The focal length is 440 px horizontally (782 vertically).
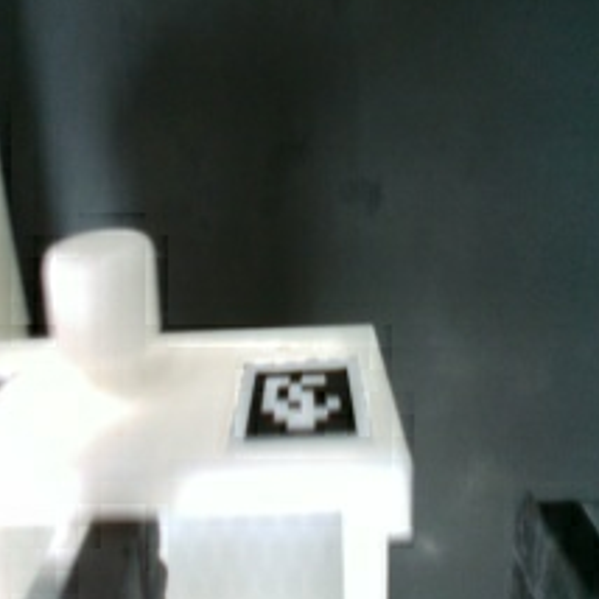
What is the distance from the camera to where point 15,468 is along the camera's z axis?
77 mm

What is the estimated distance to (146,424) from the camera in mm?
87

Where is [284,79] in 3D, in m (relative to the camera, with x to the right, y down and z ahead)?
(-0.005, -0.041, 0.148)

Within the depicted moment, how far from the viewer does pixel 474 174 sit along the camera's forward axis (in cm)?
15.3

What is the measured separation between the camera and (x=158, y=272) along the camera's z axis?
0.525 feet

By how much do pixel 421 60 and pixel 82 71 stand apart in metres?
0.11

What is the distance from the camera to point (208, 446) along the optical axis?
81 mm

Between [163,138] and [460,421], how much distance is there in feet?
0.41

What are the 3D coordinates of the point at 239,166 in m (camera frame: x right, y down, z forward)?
(-0.021, -0.026, 0.153)

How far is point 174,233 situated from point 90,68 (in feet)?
0.13

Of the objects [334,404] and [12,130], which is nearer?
[334,404]

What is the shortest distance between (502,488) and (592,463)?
3.5cm

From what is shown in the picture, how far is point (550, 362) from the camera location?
0.540 ft

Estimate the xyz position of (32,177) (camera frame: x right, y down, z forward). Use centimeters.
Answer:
(-9.2, -2.4, 15.5)

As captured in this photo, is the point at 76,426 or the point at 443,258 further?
the point at 443,258

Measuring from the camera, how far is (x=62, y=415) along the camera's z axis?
89mm

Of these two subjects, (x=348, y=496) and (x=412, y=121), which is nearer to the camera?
(x=348, y=496)

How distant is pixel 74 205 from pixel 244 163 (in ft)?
0.20

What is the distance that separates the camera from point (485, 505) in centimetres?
17.5

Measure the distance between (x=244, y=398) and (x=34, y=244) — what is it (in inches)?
4.23

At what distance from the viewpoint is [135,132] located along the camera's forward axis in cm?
15.2
